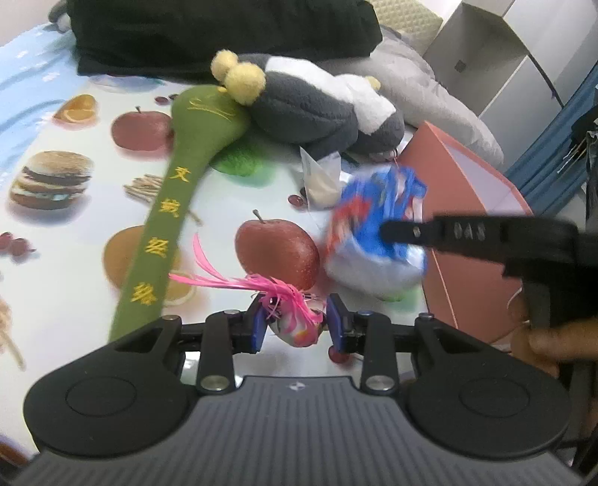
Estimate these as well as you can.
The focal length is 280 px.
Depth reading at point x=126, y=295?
153 millimeters, roughly.

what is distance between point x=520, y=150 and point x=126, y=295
About 2714 millimeters, straight-line.

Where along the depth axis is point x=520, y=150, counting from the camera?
Estimated at 1773 millimeters.

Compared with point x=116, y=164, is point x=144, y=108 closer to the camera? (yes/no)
No.

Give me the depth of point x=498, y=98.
It's about 1407 millimeters away.

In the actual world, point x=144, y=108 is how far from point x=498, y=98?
Estimated: 2096 millimeters.

